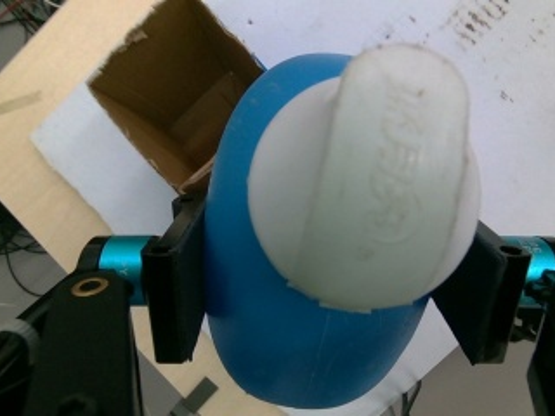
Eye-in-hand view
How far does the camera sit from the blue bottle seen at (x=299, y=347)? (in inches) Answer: 3.3 in
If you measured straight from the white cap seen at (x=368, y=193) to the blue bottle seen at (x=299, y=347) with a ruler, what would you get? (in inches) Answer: 1.7 in
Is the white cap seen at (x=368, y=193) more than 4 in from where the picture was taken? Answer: No
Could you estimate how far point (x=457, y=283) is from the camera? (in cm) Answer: 9.1 cm
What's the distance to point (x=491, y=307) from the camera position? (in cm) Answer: 7.8 cm
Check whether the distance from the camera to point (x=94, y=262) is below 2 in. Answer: No
